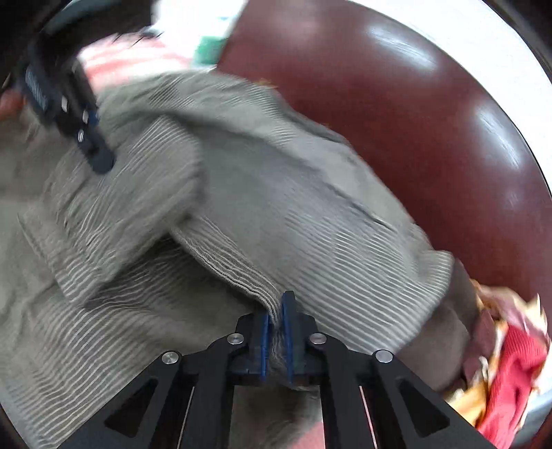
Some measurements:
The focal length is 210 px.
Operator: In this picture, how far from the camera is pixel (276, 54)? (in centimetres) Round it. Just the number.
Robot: 29
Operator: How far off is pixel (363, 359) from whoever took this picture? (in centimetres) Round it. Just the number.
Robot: 7
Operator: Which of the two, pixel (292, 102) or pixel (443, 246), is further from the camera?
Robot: pixel (292, 102)
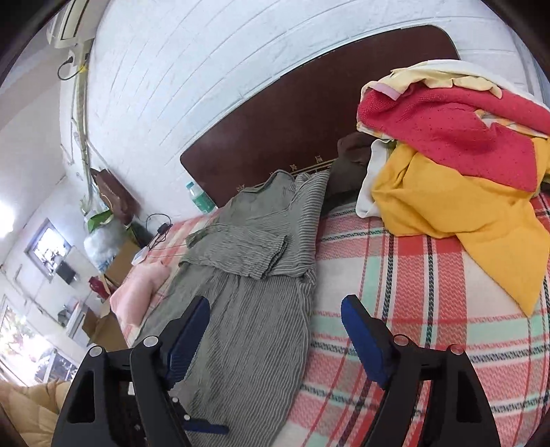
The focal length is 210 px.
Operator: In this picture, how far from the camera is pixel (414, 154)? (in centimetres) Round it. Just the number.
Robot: 23
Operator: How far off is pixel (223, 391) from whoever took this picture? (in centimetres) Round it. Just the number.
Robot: 21
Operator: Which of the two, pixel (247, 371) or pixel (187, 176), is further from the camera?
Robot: pixel (187, 176)
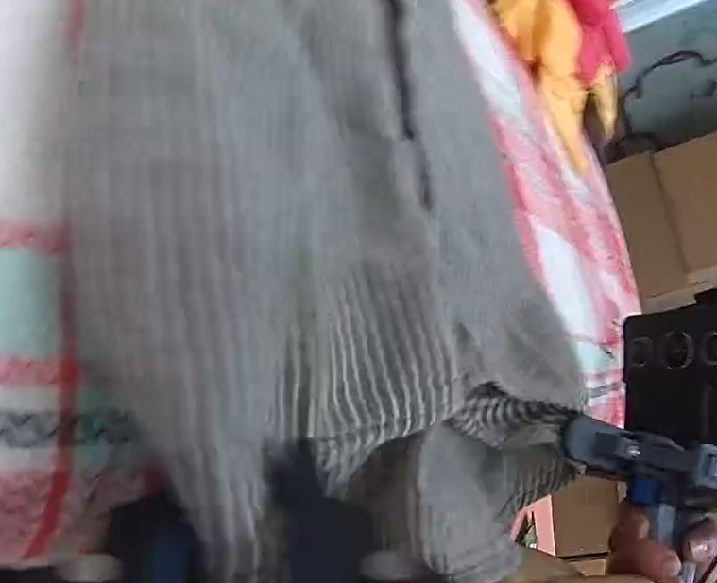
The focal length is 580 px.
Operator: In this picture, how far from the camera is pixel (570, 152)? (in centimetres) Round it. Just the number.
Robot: 60
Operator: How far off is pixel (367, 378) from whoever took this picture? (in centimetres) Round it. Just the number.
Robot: 15
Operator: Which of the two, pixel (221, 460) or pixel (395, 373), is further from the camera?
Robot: pixel (395, 373)
